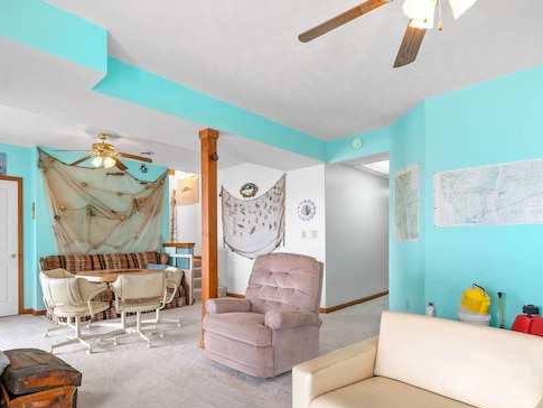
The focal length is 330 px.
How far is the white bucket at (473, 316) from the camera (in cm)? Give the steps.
Endpoints: (457, 312), (490, 321)
Physical span ≈ 32.9 cm
Span in the image = √((490 - 457)² + (321 - 312)²) = 34 px
Distance from the camera = focal length · physical span / span in the image = 330 · 32.9 / 34 = 319.3 cm
